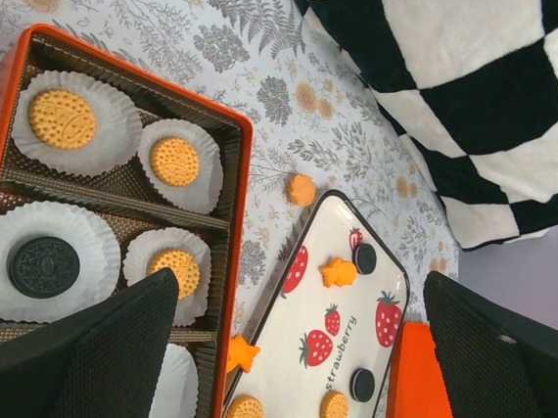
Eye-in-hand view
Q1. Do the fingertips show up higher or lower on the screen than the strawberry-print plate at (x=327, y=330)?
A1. Higher.

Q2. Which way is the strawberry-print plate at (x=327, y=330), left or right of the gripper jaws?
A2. Right.

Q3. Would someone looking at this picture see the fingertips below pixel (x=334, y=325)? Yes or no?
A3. No.

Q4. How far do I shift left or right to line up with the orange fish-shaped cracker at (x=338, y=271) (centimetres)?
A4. 4.3cm right.

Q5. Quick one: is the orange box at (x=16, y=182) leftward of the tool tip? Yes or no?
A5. Yes.

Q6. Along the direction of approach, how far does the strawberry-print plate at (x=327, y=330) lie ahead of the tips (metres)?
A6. 0.170m.

